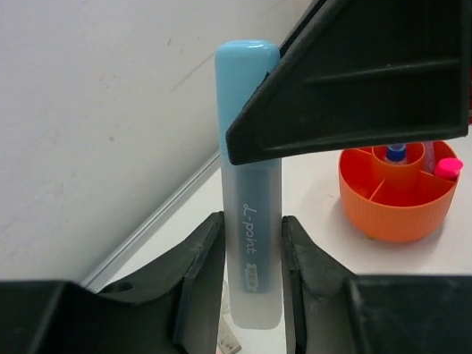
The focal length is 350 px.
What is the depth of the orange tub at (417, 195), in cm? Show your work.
Actual size ≈ 13.5 cm
Opposite edges: (341, 198), (455, 188)
Size in the image = √((455 - 341)² + (198 - 188)²) = 114 px
Depth = focal length · actual size / size in the image = 350 · 13.5 / 114 = 41.4 cm
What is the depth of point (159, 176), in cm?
62.6
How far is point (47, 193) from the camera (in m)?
0.482
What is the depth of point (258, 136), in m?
0.114
